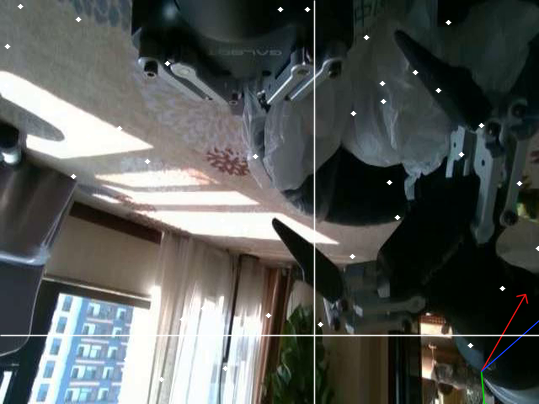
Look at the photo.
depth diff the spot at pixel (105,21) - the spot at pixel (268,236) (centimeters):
-144
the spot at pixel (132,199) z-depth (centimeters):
188
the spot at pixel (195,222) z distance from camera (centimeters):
213
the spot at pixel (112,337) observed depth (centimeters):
240
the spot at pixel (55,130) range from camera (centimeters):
123
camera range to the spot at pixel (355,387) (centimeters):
258
